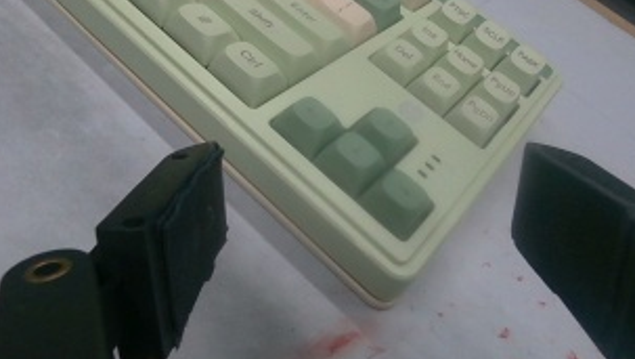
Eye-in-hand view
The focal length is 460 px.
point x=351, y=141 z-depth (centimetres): 14
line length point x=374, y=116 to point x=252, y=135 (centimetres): 4
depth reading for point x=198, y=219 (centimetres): 8
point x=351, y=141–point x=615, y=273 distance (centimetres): 9
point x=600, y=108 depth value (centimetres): 27
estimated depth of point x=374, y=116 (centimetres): 15
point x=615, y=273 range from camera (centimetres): 7
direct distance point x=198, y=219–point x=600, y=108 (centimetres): 28
